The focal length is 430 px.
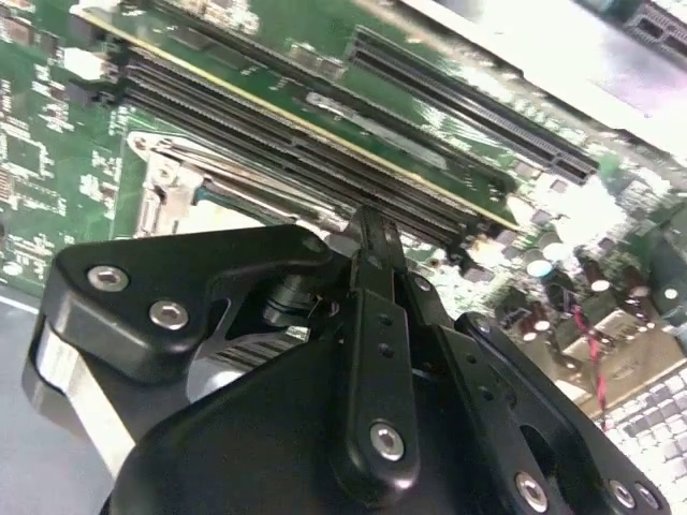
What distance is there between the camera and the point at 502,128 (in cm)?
13.6

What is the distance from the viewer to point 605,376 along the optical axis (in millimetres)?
179

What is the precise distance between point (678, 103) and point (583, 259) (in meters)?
0.116

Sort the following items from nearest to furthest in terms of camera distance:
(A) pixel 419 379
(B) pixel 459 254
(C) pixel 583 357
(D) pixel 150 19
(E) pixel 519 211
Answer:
(A) pixel 419 379 → (D) pixel 150 19 → (E) pixel 519 211 → (B) pixel 459 254 → (C) pixel 583 357

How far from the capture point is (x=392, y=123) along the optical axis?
0.473 feet

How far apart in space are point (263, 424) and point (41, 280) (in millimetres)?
214

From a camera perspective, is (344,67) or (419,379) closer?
(419,379)

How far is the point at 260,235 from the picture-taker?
0.105 m

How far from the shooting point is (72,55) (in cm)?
12.8

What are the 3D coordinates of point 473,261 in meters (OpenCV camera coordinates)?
(0.050, 0.002, 0.160)

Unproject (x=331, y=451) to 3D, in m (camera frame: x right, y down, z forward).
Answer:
(-0.002, 0.029, 0.064)

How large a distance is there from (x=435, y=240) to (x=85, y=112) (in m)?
0.144

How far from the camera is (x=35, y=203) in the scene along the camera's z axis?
0.620 feet

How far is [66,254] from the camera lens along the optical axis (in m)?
0.071

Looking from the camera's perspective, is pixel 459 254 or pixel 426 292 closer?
pixel 426 292

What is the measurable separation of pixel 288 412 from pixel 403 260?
7.5 centimetres

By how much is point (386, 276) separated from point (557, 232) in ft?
0.292

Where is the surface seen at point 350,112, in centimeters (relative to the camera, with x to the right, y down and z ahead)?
(0.3, -4.6, 13.5)

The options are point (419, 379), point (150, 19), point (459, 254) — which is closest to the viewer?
point (419, 379)

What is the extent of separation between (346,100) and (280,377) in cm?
10.1

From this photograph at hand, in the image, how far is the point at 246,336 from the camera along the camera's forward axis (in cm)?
10.4

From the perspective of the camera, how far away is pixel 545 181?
0.154m

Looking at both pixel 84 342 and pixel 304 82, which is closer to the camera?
pixel 84 342
